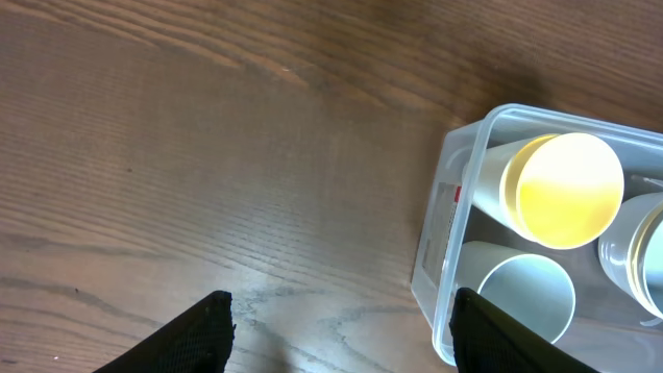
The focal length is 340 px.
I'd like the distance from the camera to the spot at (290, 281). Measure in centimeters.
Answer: 32.4 centimetres
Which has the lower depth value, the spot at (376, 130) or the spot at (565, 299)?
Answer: The spot at (565, 299)
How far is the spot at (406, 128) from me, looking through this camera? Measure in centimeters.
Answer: 31.7 centimetres
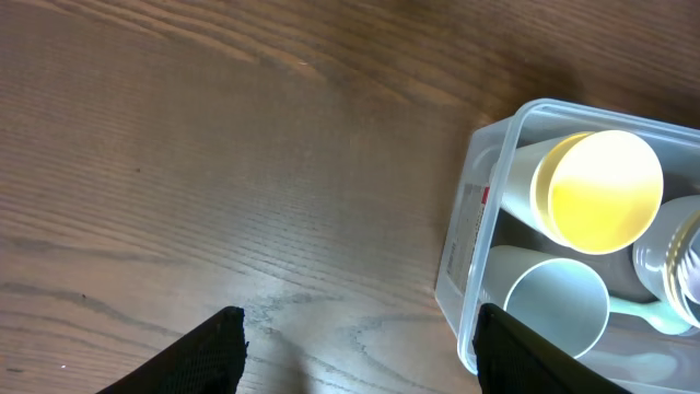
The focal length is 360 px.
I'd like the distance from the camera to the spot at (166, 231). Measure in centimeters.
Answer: 30.9 centimetres
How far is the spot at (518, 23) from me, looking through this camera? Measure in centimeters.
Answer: 30.9 centimetres
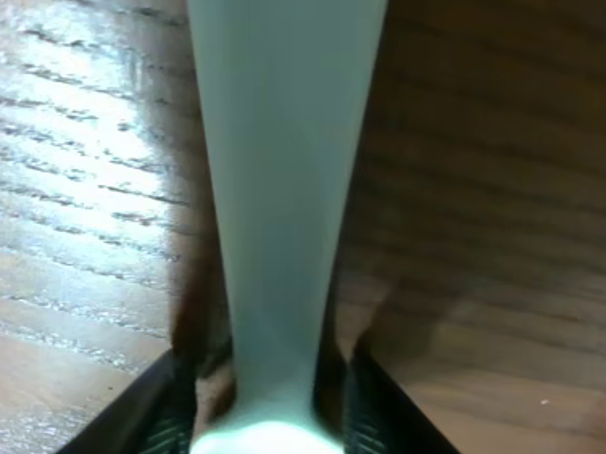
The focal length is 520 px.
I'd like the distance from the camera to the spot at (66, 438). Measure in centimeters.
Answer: 11.6 centimetres
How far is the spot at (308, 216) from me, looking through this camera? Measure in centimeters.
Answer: 7.4 centimetres
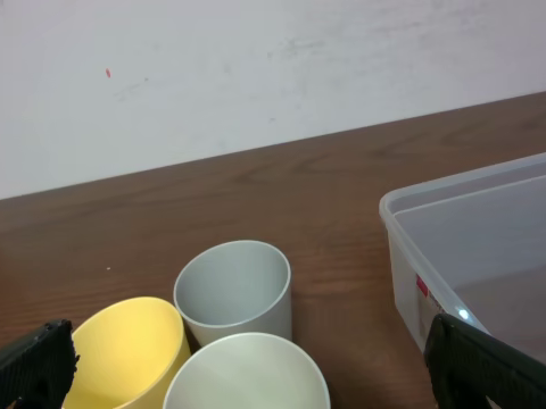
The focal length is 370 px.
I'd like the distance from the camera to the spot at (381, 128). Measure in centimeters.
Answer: 59.8 centimetres
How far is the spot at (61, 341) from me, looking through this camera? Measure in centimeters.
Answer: 8.6 centimetres
